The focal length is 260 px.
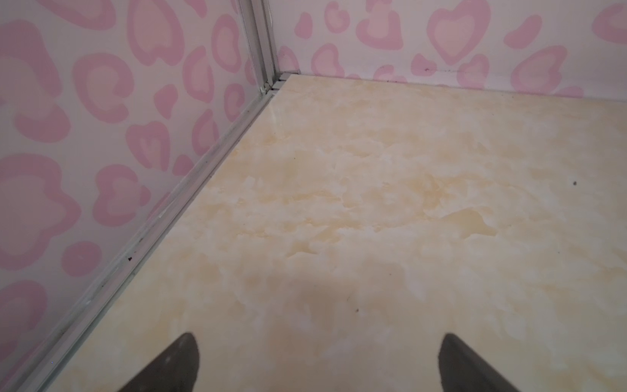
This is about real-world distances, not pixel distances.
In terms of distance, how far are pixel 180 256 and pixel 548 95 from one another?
1.655 feet

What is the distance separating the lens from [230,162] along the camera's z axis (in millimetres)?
303

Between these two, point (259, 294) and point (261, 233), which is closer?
point (259, 294)

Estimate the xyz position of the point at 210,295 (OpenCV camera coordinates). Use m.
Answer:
(-0.082, 0.075, 0.203)

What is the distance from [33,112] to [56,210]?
8.0cm

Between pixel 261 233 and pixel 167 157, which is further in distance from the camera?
pixel 167 157

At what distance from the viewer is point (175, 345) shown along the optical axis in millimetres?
85

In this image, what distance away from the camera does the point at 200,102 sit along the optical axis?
1.196ft

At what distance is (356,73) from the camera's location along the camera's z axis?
434 millimetres

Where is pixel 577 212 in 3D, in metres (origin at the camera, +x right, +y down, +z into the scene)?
(0.228, 0.014, 0.218)

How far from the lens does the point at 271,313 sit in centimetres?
18.9

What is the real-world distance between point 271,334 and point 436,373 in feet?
0.362

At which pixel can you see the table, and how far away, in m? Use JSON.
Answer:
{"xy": [434, 211], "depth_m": 0.233}

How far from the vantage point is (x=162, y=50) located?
300mm

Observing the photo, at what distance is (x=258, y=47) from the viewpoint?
0.434 meters

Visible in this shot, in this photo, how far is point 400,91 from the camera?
1.206ft

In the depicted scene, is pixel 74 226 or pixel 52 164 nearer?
pixel 52 164

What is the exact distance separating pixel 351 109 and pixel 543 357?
0.297 meters
